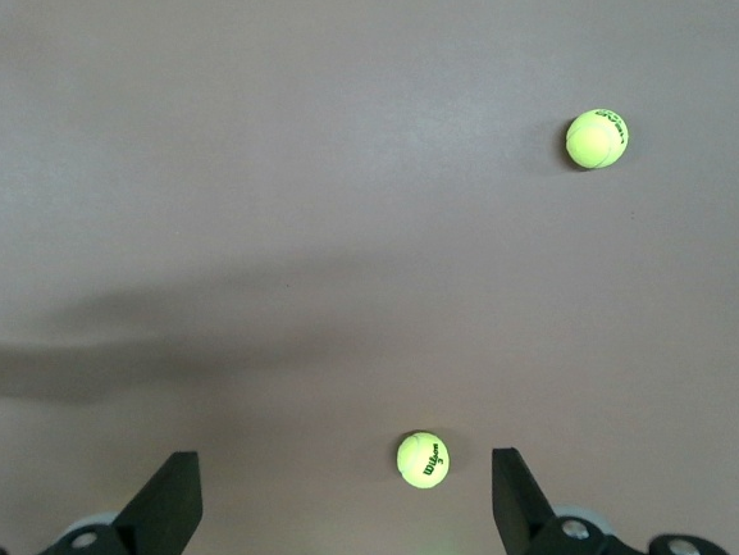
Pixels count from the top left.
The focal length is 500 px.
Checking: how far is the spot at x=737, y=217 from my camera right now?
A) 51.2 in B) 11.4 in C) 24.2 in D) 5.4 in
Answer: C
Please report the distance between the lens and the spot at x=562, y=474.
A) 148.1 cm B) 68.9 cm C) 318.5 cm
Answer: B
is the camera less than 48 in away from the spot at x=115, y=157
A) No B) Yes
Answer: B
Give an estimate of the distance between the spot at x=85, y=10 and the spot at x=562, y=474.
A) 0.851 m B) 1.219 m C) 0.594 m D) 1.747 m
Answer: A
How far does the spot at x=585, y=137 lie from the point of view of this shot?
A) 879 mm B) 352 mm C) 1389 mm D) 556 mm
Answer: D
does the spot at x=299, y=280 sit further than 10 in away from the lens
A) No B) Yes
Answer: B
